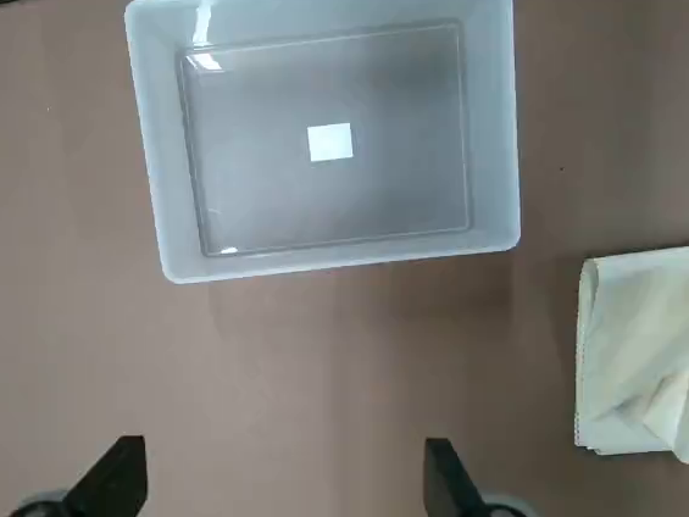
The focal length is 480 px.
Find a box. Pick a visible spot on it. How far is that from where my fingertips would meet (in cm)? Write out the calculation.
Where the fingertips would meet: at (288, 445), depth: about 15.6 cm
Box: at (323, 138), depth: about 50.9 cm
Ahead = object depth - fingertip depth = 50.9 - 15.6 = 35.3 cm
Right of the fingertips: about 2.0 cm
Down from the fingertips: about -21.6 cm
Total distance = sqrt(ahead^2 + right^2 + down^2) = sqrt(35.3^2 + 2.0^2 + (-21.6)^2) = 41.4 cm
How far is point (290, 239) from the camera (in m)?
0.528
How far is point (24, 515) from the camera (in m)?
0.096
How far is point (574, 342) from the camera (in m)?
0.538
